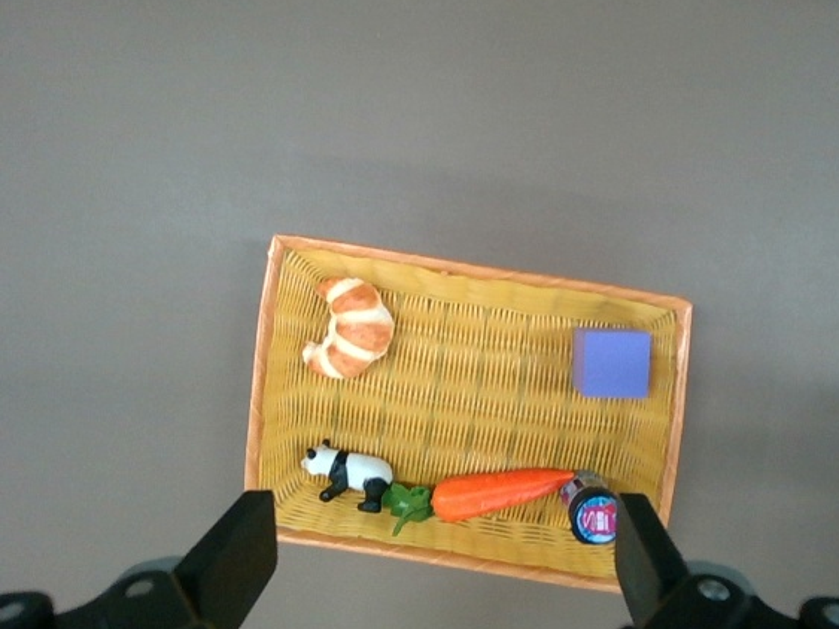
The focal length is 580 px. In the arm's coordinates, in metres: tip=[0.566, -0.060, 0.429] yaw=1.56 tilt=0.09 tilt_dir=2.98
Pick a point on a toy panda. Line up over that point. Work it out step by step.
Toy panda: at (359, 473)
Spot straight below the gripper: (467, 371)
Gap right in the picture ≈ -0.107 m
Gap up in the picture ≈ -0.094 m
Picture right, in the arm's axes = (cos(yaw), sin(yaw)) = (cos(1.56), sin(1.56)) = (0.011, 1.000)
Picture up, in the arm's axes = (-sin(yaw), cos(yaw)) = (-1.000, 0.011)
Move = gap right · picture right + gap up · picture up = -0.107 · (0.011, 1.000) + (-0.094) · (-1.000, 0.011) = (0.093, -0.108) m
Goal = tip + move = (0.566, -0.060) + (0.093, -0.108) = (0.659, -0.168) m
Distance to move = √(0.093² + (-0.108)²) = 0.143 m
Already lined up (within 0.02 m)? 0.143 ≥ 0.02, so no
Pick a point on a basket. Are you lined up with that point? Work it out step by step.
Basket: at (471, 392)
Spot straight below the gripper: (467, 371)
Gap right in the picture ≈ 0.003 m
Gap up in the picture ≈ -0.022 m
Picture right, in the arm's axes = (cos(yaw), sin(yaw)) = (cos(1.56), sin(1.56)) = (0.011, 1.000)
Picture up, in the arm's axes = (-sin(yaw), cos(yaw)) = (-1.000, 0.011)
Move = gap right · picture right + gap up · picture up = 0.003 · (0.011, 1.000) + (-0.022) · (-1.000, 0.011) = (0.022, 0.003) m
Goal = tip + move = (0.566, -0.060) + (0.022, 0.003) = (0.588, -0.057) m
Distance to move = √(0.022² + 0.003²) = 0.022 m
Lined up (within 0.02 m)? 0.022 ≥ 0.02, so no
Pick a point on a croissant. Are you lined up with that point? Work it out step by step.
Croissant: at (359, 336)
Spot straight below the gripper: (467, 371)
Gap right in the picture ≈ -0.098 m
Gap up in the picture ≈ 0.041 m
Picture right, in the arm's axes = (cos(yaw), sin(yaw)) = (cos(1.56), sin(1.56)) = (0.011, 1.000)
Picture up, in the arm's axes = (-sin(yaw), cos(yaw)) = (-1.000, 0.011)
Move = gap right · picture right + gap up · picture up = -0.098 · (0.011, 1.000) + 0.041 · (-1.000, 0.011) = (-0.042, -0.098) m
Goal = tip + move = (0.566, -0.060) + (-0.042, -0.098) = (0.524, -0.158) m
Distance to move = √((-0.042)² + (-0.098)²) = 0.107 m
Lined up (within 0.02 m)? 0.107 ≥ 0.02, so no
